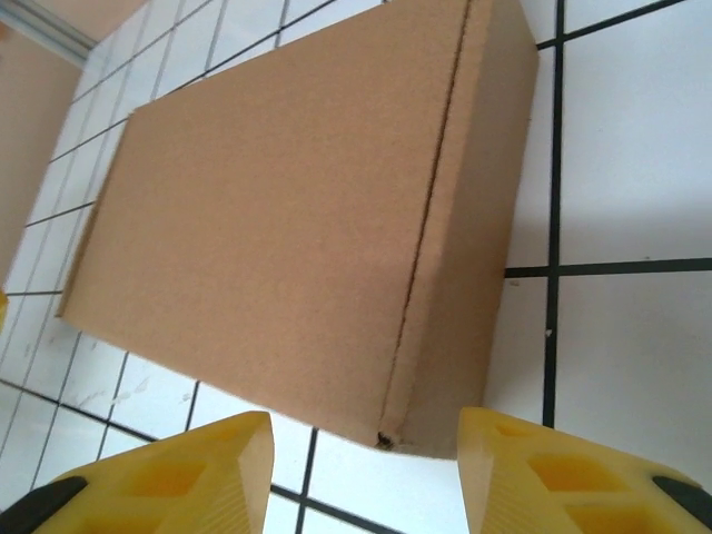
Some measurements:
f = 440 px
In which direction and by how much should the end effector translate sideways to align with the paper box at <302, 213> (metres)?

Left 0.023 metres.

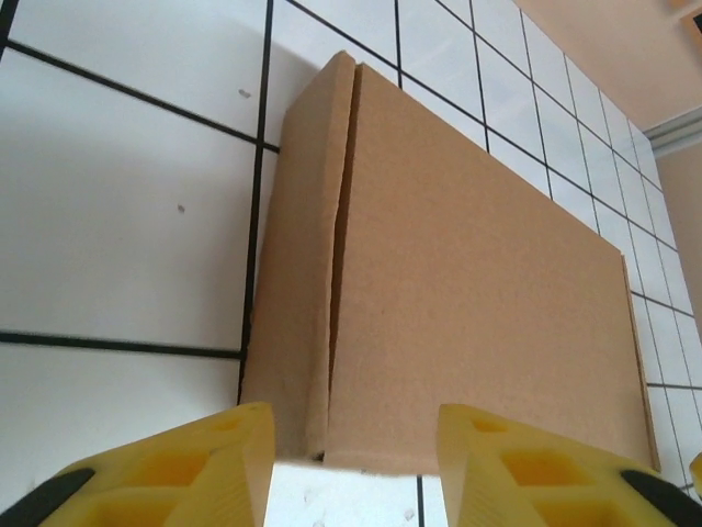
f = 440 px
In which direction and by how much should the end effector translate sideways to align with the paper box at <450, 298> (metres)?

Right 0.042 metres.

